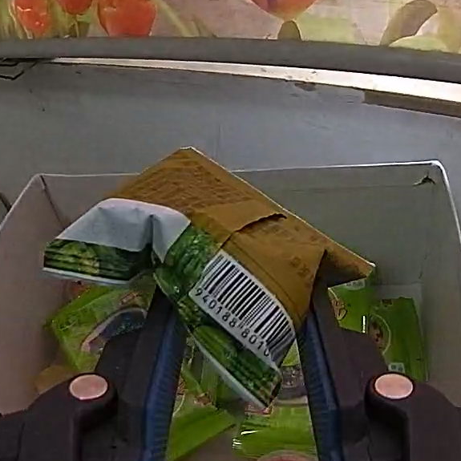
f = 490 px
The barcode seen at (242, 305) is placed, relative to the white cardboard box seen at (389, 212), to the left in this shot.
Pushing the white cardboard box seen at (389, 212) to the barcode seen at (242, 305) moves it, in depth from the camera, closer
